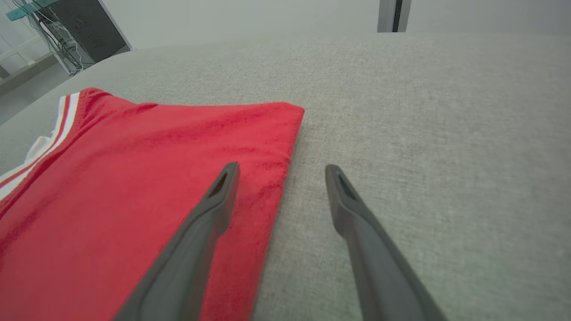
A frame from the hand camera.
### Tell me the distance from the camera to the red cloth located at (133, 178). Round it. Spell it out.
five inches

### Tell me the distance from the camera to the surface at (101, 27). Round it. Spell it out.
sixty-three inches

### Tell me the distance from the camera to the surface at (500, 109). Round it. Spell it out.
five inches

